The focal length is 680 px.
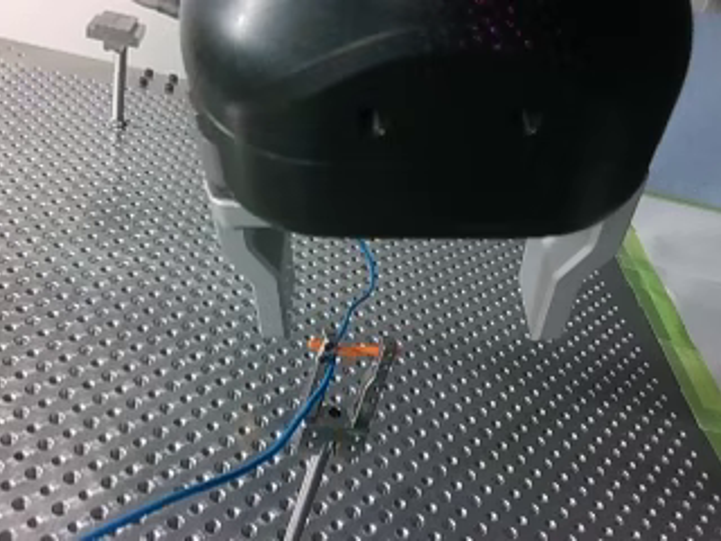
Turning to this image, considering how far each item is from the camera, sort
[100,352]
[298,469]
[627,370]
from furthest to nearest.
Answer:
1. [627,370]
2. [100,352]
3. [298,469]

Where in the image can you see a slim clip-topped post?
[348, 406]

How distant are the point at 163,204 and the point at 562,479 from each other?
404 mm

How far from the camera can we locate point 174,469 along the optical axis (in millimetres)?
396

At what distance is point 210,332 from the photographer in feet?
1.632

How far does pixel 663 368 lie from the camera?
0.604 m

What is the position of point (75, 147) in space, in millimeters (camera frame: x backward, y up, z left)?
(-660, 117, 272)

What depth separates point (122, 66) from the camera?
0.676 meters

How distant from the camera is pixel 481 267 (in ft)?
2.191

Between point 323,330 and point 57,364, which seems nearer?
point 57,364

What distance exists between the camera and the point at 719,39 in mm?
1243

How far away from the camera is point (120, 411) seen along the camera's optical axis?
1.380ft

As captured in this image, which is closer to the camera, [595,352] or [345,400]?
[345,400]

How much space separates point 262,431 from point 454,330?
0.674 ft

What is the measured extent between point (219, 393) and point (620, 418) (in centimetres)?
31.1

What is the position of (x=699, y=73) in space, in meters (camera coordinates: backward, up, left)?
(-1.176, 0.333, -0.574)

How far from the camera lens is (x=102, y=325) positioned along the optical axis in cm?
47.6

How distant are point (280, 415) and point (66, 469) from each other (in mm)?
134
